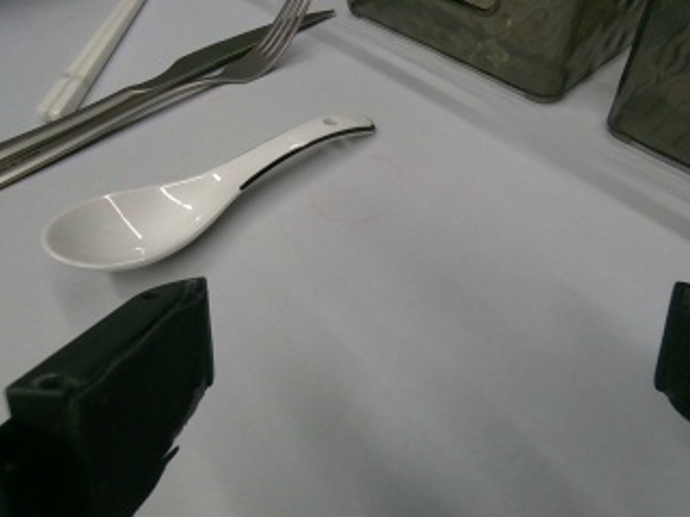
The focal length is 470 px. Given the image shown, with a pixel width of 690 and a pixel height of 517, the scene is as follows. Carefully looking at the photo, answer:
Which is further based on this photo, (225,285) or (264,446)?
(225,285)

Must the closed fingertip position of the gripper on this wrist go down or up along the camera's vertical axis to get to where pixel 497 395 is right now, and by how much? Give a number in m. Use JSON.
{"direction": "down", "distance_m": 0.033}

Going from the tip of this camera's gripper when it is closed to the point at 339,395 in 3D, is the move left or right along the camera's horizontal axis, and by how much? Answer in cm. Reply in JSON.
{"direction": "left", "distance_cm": 2.0}

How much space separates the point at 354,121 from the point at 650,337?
0.476 ft

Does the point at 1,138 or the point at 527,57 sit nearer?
the point at 527,57

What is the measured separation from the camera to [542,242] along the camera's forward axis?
163 mm

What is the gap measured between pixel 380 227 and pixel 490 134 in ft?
0.228

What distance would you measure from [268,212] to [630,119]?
0.152 m

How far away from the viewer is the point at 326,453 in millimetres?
131

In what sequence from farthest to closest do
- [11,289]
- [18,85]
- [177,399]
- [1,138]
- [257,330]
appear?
[18,85] → [1,138] → [11,289] → [257,330] → [177,399]

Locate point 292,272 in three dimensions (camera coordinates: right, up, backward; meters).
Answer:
(-0.019, -0.005, -0.172)

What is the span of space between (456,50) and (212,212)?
14.4 centimetres

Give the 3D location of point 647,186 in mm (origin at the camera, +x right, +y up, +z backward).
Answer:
(117, 28, -171)

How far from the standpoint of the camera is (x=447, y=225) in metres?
0.174

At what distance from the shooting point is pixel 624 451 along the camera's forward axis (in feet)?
0.386

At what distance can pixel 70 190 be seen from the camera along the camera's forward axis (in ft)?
0.719

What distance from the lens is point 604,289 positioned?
14.7cm

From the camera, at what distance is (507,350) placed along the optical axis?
0.141 m

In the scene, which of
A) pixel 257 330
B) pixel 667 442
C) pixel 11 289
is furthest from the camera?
pixel 11 289

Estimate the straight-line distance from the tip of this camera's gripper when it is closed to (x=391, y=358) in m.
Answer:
0.042

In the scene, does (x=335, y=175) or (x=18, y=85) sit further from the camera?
(x=18, y=85)

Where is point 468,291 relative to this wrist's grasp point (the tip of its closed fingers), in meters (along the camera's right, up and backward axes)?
(0.023, -0.005, -0.044)

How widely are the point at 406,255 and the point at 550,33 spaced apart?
112 millimetres

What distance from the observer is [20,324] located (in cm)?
17.7

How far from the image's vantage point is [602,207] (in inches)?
6.59

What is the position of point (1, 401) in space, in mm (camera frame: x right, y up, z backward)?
(-108, -46, -158)

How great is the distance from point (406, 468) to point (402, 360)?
0.032 m
